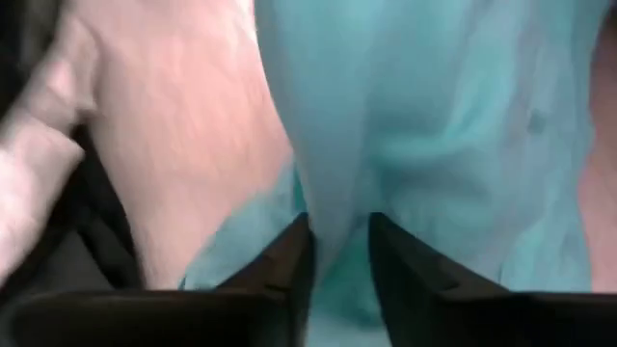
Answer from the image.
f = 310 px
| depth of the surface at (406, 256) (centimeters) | 7.3 |
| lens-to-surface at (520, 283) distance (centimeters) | 15.9 |
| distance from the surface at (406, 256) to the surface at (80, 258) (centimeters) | 23.4 |
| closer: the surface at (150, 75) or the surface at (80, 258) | surface at (80, 258) |
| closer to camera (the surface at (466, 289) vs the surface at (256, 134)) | surface at (466, 289) |
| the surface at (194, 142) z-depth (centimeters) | 26.0 |
